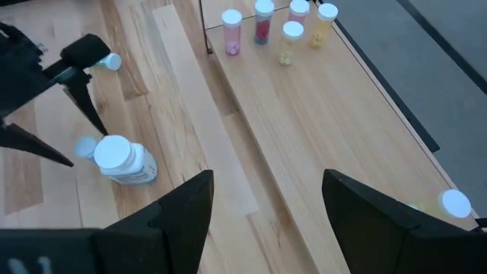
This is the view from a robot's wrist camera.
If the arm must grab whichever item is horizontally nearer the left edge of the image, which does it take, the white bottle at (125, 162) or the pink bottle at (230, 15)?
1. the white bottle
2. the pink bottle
1.

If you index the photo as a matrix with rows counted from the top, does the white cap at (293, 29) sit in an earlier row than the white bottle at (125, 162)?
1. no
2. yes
2.

